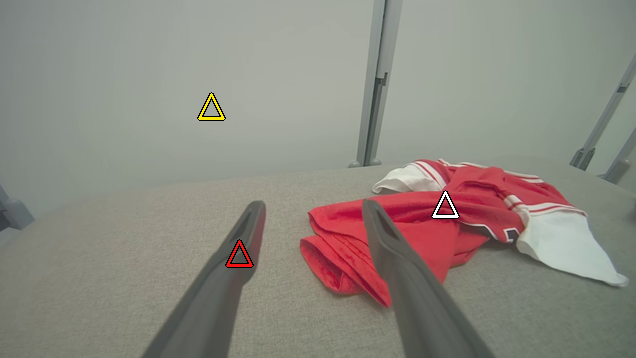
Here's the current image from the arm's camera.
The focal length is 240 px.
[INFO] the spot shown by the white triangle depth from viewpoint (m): 0.268
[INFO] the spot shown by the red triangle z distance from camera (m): 0.075
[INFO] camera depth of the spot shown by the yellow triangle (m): 0.605
